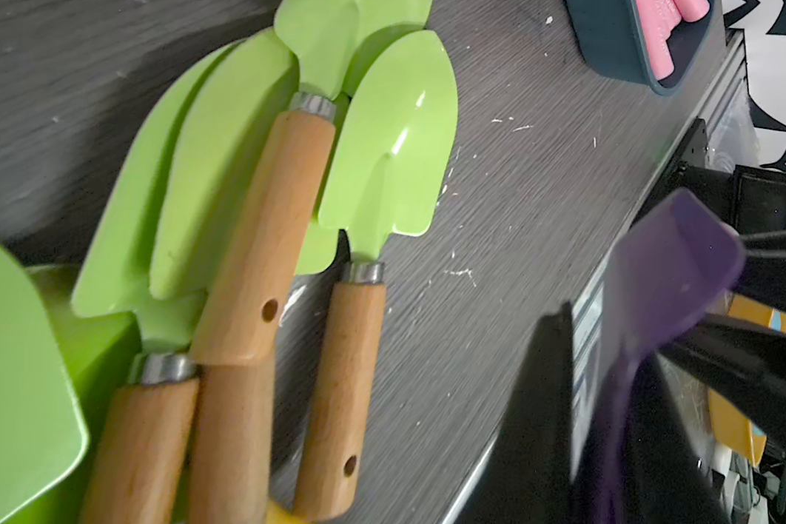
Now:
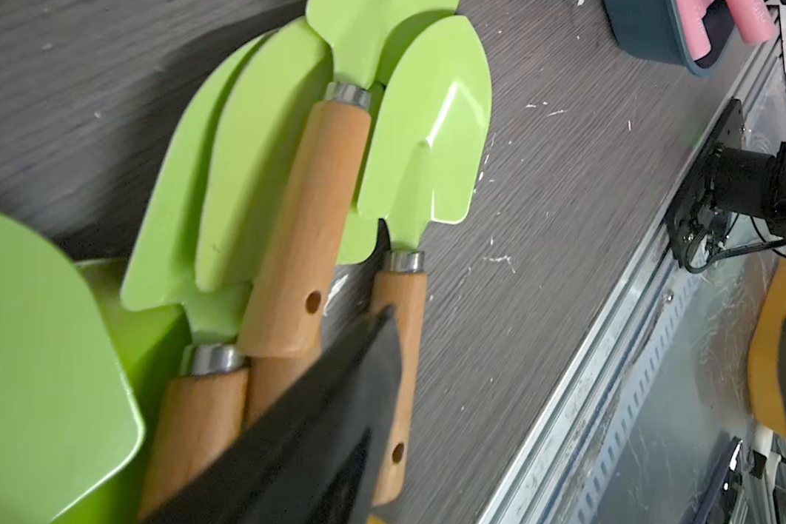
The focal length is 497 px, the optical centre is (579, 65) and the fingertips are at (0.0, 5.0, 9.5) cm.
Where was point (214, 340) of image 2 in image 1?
[165, 348]
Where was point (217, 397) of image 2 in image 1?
[166, 406]
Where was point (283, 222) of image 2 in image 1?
[242, 230]
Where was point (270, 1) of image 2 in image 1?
[238, 11]
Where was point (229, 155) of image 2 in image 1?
[190, 162]
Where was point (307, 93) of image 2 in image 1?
[272, 103]
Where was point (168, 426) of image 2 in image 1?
[113, 436]
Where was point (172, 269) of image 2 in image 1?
[125, 275]
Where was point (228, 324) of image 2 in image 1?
[181, 333]
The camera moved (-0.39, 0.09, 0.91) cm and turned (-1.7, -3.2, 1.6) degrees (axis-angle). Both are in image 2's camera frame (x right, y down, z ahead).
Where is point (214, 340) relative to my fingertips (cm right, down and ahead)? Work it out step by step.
In image 1: (165, 348)
Lens distortion: small
With the camera's turn undone = (165, 348) rotated by (1.7, 3.2, -1.6) degrees = (223, 328)
Parallax in y = 328 − 340 = -12 px
Pixels from centre = 328 − 65 = 263 px
Depth = (focal length × move down − pixels from centre × move ahead) / parallax = (497 × 0.09 − 263 × 0.91) / (-12) = (44.73 − 239.33) / (-12) = -194.6 / (-12) = 16.2 cm
Right of the camera ≈ -12.0 cm
Down from the camera ≈ 8.4 cm
Offset = (right, down, depth) − fingertips = (-12.0, 8.4, 16.2) − (0.0, 5.0, 9.5) = (-12.0, 3.4, 6.7) cm
Between the fingers? no
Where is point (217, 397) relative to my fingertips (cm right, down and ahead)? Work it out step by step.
In image 1: (166, 406)
Lens distortion: small
With the camera's turn undone = (166, 406) rotated by (1.7, 3.2, -1.6) degrees = (227, 381)
Parallax in y = 381 − 397 = -16 px
Pixels from centre = 381 − 65 = 316 px
Depth = (focal length × move down − pixels from centre × move ahead) / parallax = (497 × 0.09 − 316 × 0.91) / (-16) = (44.73 − 287.56) / (-16) = -242.83 / (-16) = 15.2 cm
Right of the camera ≈ -11.1 cm
Down from the camera ≈ 9.5 cm
Offset = (right, down, depth) − fingertips = (-11.1, 9.5, 15.2) − (0.0, 5.0, 9.5) = (-11.1, 4.5, 5.7) cm
Between the fingers? no
